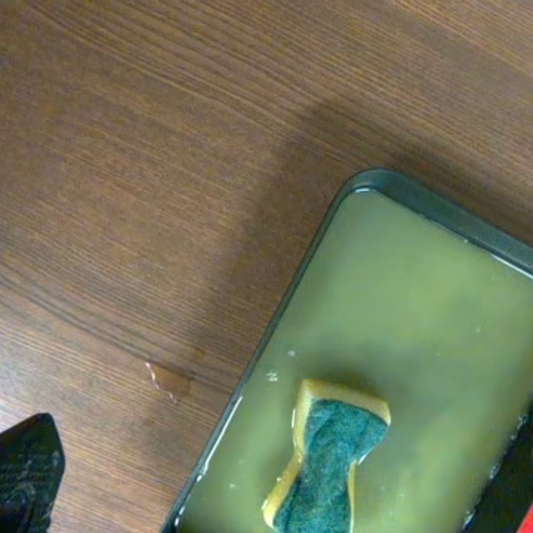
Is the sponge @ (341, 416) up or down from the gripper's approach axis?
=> It's down in the gripper's frame.
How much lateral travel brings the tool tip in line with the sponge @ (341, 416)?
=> Just about 0.023 m to the right.
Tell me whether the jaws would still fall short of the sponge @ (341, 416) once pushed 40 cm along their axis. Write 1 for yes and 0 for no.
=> 0
